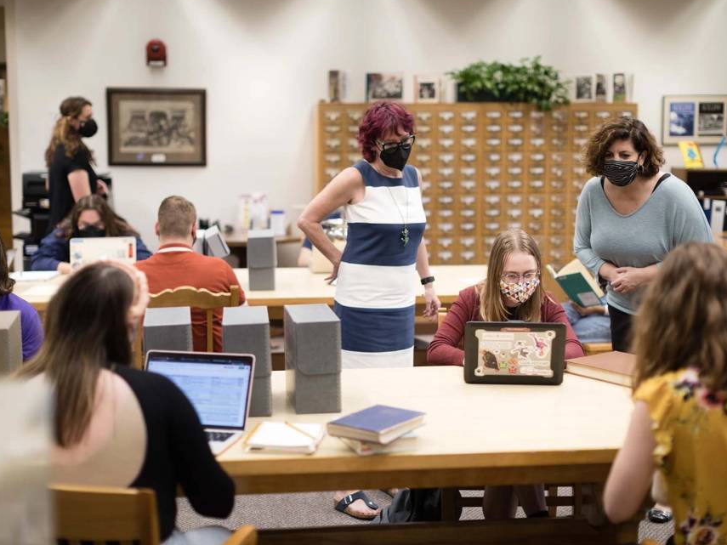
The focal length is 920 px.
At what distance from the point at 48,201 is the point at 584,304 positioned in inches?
175

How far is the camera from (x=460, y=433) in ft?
7.67

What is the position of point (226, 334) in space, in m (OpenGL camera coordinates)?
(-0.36, -0.17, -2.47)

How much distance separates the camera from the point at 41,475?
76cm

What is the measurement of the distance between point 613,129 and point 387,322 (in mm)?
1097

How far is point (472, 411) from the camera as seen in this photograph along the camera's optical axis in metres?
2.51

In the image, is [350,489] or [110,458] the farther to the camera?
[350,489]

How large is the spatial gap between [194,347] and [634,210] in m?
1.83

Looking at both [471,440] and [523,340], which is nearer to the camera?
[471,440]

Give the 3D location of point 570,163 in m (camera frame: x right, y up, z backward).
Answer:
(1.79, 0.94, -7.99)

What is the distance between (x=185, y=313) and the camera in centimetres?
262

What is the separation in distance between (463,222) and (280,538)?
5608 mm

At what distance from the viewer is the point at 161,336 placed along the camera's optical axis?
2.49 m

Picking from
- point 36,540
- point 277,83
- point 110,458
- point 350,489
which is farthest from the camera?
point 277,83

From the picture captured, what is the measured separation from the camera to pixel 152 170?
808 cm

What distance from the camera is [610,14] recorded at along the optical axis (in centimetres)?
835

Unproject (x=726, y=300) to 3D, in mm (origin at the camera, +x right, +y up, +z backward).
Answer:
(714, -55, -1806)

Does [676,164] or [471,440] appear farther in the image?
[676,164]

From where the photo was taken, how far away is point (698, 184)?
28.2 ft

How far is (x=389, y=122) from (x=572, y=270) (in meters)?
1.53

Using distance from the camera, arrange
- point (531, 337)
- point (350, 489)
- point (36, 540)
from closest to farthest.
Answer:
point (36, 540) < point (350, 489) < point (531, 337)

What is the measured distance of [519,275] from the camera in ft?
10.1

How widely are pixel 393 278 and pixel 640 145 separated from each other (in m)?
1.03
